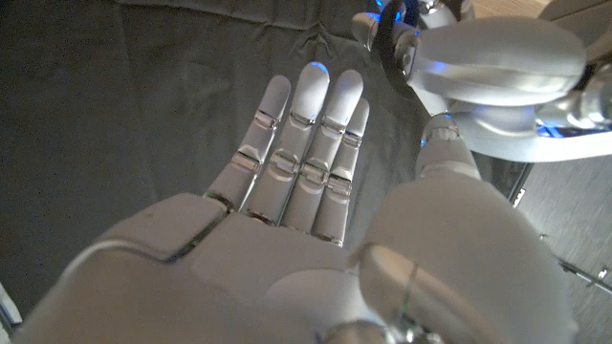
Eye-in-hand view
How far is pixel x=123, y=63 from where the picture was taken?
Roughly 42.8 cm
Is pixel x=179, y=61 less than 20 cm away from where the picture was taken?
No
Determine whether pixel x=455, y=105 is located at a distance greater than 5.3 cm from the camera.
Yes
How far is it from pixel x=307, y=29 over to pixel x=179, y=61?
Roughly 28.5 cm
